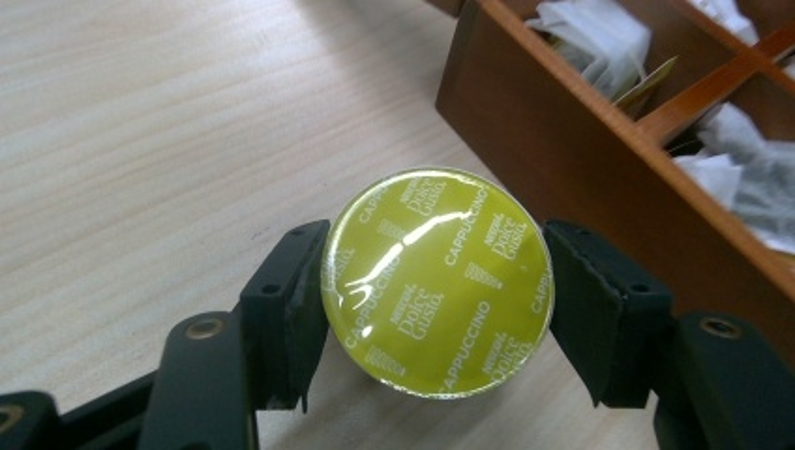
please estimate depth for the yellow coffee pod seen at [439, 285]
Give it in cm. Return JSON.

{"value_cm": 8.3}

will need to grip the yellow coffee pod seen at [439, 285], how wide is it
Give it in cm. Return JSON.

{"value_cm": 4.7}

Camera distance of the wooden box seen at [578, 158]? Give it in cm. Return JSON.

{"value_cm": 11.9}

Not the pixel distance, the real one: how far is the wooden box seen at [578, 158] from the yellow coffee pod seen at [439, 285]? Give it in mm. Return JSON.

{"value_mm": 66}

